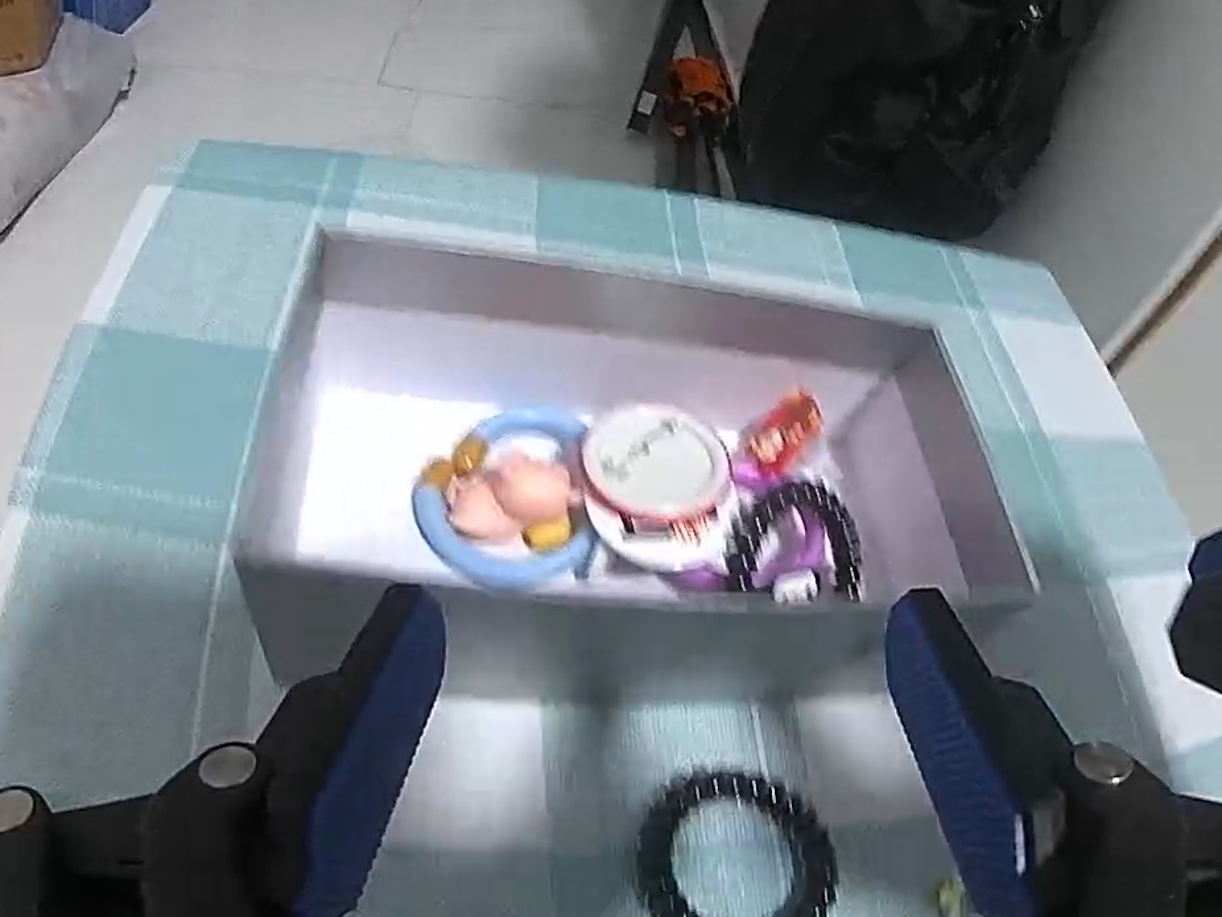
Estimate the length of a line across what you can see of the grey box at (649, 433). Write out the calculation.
Real size: about 11.2 cm
Edges: (617, 699), (669, 278)
Apparent size = sqrt((669 - 617)^2 + (699 - 278)^2) = 424 px
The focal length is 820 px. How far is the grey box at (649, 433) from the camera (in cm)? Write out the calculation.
Depth = focal length * real size / apparent size = 820 * 11.2 / 424 = 21.7 cm
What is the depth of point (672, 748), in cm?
19.7
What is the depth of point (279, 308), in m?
0.251
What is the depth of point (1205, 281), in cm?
43.1
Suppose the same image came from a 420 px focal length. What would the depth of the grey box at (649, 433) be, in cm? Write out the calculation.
Depth = focal length * real size / apparent size = 420 * 11.2 / 424 = 11.1 cm
